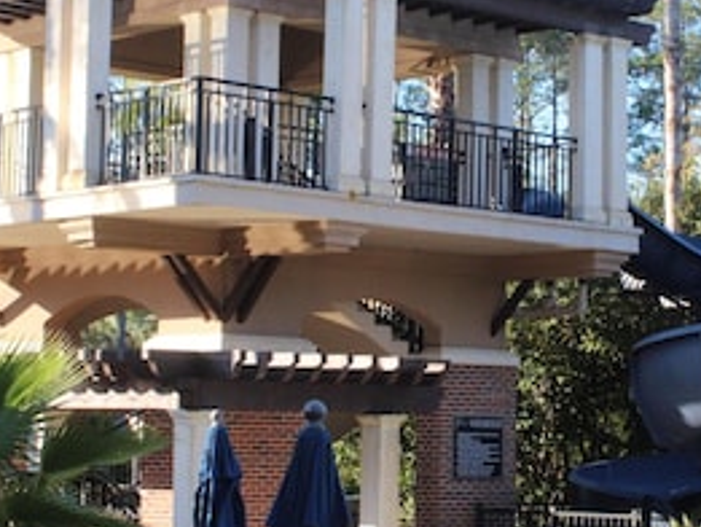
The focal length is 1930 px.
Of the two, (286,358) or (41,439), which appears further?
(286,358)

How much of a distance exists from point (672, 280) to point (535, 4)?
4.95 metres

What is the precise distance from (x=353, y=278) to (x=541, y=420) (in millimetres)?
10721

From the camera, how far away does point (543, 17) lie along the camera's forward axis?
22.3 meters

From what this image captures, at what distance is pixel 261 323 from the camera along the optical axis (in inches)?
842

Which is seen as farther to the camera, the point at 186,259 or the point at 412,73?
the point at 412,73

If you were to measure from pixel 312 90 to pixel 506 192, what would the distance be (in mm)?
3695

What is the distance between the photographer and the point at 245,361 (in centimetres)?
1961

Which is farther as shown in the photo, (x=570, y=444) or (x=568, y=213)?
(x=570, y=444)

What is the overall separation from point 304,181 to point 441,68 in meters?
5.24

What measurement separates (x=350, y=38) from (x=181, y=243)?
287cm

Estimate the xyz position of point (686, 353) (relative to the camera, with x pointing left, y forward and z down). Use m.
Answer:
(-4.03, 22.98, 1.08)

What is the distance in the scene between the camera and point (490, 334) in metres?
23.7

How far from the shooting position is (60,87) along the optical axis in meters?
20.6

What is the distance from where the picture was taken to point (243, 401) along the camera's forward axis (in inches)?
781

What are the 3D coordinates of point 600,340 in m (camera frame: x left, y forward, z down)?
(-4.05, 31.15, 1.24)

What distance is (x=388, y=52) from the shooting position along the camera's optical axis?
67.1 feet

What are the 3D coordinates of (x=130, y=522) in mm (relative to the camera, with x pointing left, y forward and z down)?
(1268, 11271, 1495)

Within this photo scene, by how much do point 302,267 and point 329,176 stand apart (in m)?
1.80

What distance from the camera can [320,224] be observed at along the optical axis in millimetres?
19834

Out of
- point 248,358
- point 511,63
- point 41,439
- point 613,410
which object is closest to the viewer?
point 41,439

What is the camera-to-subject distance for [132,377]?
19.8 meters

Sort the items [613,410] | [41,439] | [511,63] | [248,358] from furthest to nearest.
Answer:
[613,410] → [511,63] → [248,358] → [41,439]
